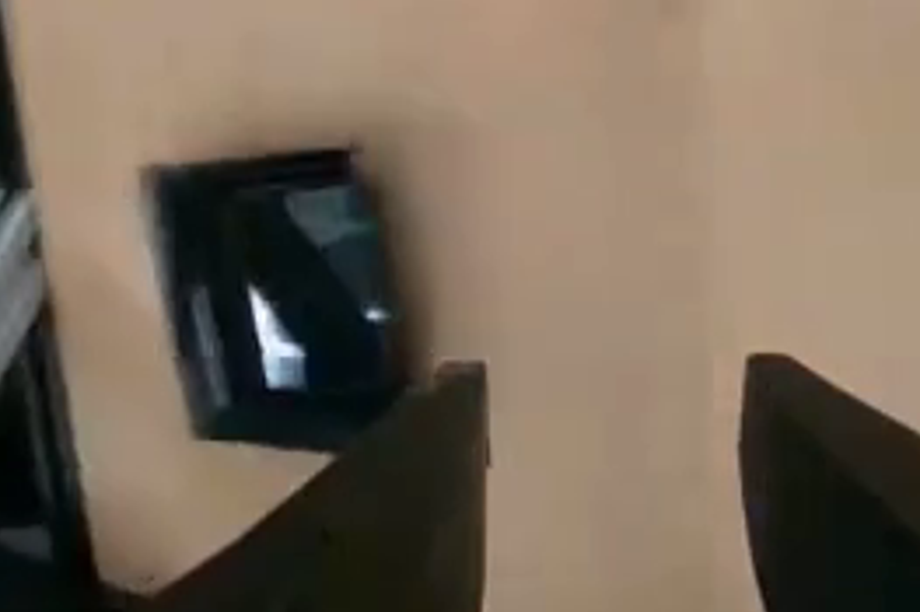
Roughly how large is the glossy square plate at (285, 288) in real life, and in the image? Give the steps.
Real size ≈ 6.2 cm
Opposite edges: (262, 156), (311, 449)
Size in the image = √((311 - 262)² + (449 - 156)²) = 297 px
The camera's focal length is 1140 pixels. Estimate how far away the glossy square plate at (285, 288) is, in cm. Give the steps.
Depth = focal length × real size / size in the image = 1140 × 6.2 / 297 = 23.8 cm
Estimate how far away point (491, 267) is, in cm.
22.3
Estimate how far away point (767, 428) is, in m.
0.095
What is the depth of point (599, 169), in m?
0.205
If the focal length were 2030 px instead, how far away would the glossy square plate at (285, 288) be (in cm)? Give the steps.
Depth = focal length × real size / size in the image = 2030 × 6.2 / 297 = 42.4 cm
